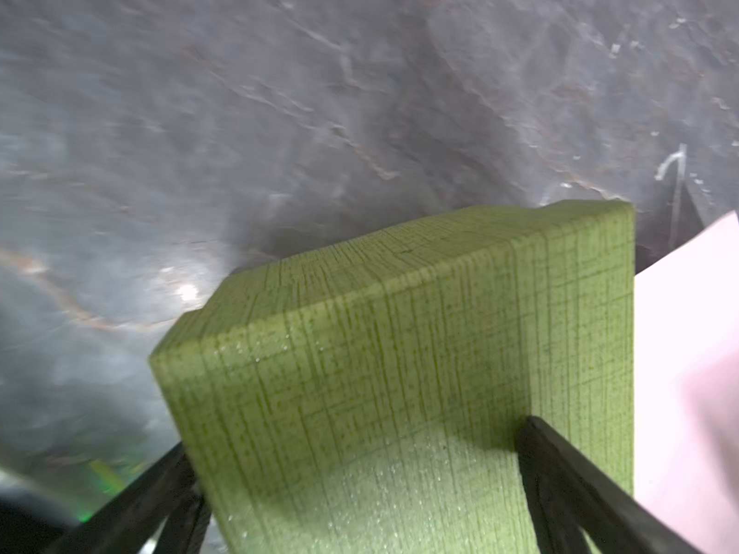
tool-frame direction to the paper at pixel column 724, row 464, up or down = down
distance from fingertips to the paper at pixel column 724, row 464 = 35.7 cm
